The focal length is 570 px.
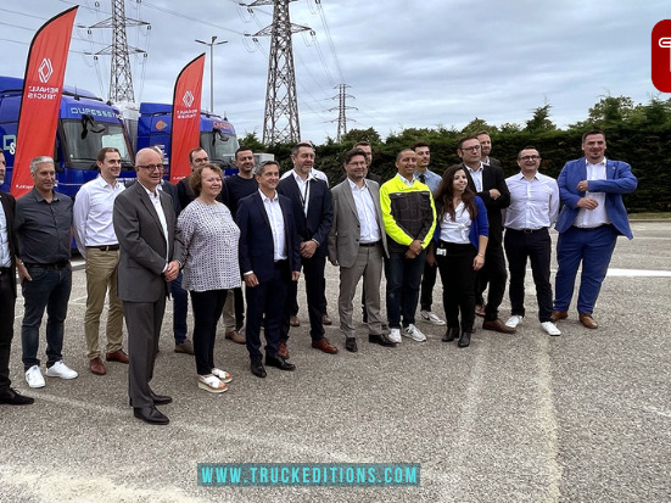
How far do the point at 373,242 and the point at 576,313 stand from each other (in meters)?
2.81

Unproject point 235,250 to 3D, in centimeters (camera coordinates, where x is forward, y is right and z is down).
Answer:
(421, -75, -1)

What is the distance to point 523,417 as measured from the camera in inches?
149

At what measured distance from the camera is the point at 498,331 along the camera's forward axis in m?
5.90

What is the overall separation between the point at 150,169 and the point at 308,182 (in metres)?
1.88

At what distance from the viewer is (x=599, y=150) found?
5965 millimetres

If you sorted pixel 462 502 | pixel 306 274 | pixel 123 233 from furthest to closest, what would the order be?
pixel 306 274 > pixel 123 233 > pixel 462 502

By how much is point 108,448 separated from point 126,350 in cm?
206

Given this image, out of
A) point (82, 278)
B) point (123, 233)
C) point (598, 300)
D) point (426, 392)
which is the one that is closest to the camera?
point (123, 233)

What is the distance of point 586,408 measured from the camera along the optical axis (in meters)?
3.93

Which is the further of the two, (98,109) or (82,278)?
(98,109)

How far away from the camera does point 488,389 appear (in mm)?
4293

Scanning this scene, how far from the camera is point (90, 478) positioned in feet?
9.60

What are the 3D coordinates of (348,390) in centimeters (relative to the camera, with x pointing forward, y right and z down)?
(424, 10, 104)

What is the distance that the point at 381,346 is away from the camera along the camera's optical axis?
5398 millimetres

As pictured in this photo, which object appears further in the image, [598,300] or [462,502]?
[598,300]

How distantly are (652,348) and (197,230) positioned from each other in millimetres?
4121

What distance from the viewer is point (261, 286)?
14.8 ft

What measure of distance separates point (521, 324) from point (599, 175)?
1721 mm

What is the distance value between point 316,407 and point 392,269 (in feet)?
6.20

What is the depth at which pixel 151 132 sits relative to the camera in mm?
15733

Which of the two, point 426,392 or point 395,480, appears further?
point 426,392

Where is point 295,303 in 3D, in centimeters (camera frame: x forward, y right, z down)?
(608, -44, 56)
